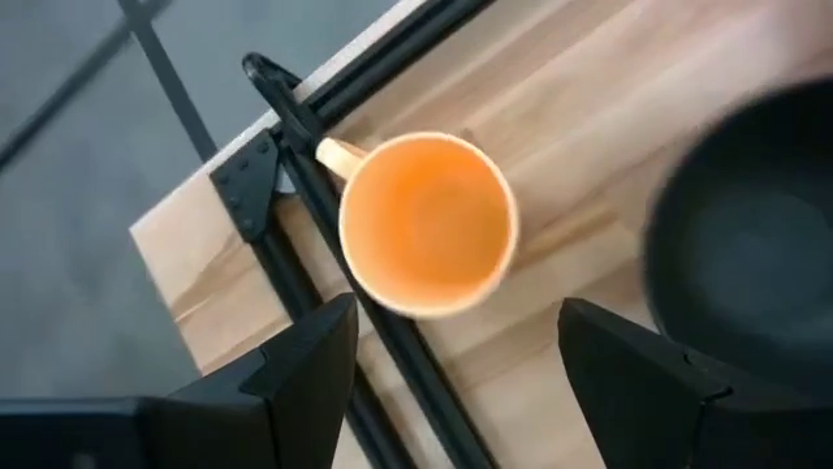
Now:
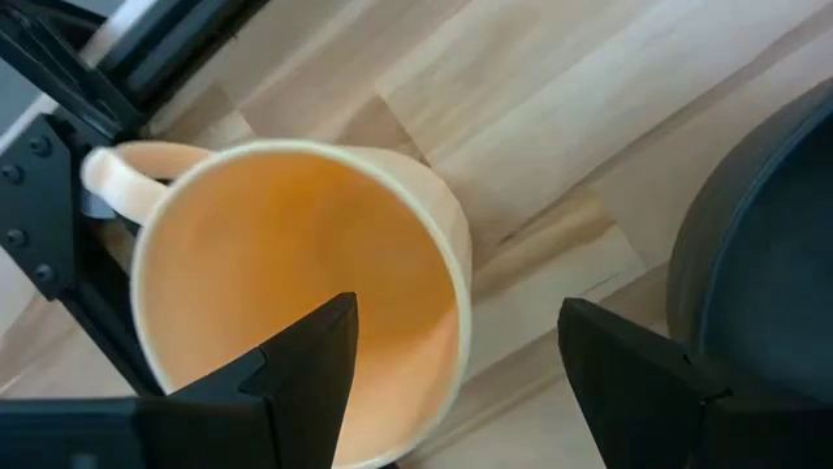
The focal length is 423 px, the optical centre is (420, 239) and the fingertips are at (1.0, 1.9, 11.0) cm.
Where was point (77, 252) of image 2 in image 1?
[268, 213]
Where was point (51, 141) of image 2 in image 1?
[268, 144]
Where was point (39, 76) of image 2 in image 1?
[276, 103]
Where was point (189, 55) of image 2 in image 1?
[355, 99]
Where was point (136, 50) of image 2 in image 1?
[326, 94]
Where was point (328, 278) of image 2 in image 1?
[418, 235]
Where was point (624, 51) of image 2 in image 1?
[629, 107]
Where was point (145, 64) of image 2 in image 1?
[329, 102]
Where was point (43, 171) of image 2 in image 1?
[260, 161]
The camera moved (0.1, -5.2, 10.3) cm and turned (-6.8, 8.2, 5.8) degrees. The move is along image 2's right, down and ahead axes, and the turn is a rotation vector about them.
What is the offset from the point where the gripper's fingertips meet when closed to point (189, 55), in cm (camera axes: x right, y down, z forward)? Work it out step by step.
In image 1: (355, 99)
Lens distortion: small
Corrected for the turn = (355, 99) rotated by (6.8, -8.2, -5.8) degrees = (268, 46)
Shift in x = 268 − 189 = 79 px
Pixels from centre = 268 − 420 = -152 px
Depth = (focal length × move right − pixels from centre × move ahead) / shift = (423 × 0.1 − (-152) × 10.3) / 79 = (42.3 − (-1565.6)) / 79 = 1607.9 / 79 = 20.4 cm
Right of the camera ≈ -11.3 cm
Down from the camera ≈ -9.0 cm
Offset = (right, down, depth) − fingertips = (-11.3, -9.0, 20.4) − (1.0, 1.9, 11.0) = (-12.3, -10.9, 9.4) cm
Between the fingers? no
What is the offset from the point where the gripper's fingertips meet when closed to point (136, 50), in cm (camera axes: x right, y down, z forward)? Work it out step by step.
In image 1: (326, 94)
Lens distortion: small
Corrected for the turn = (326, 94) rotated by (6.8, -8.2, -5.8) degrees = (235, 41)
Shift in x = 235 − 136 = 99 px
Pixels from centre = 235 − 420 = -185 px
Depth = (focal length × move right − pixels from centre × move ahead) / shift = (423 × 0.1 − (-185) × 10.3) / 99 = (42.3 − (-1905.5)) / 99 = 1947.8 / 99 = 19.7 cm
Right of the camera ≈ -13.4 cm
Down from the camera ≈ -8.9 cm
Offset = (right, down, depth) − fingertips = (-13.4, -8.9, 19.7) − (1.0, 1.9, 11.0) = (-14.4, -10.8, 8.7) cm
Between the fingers? no
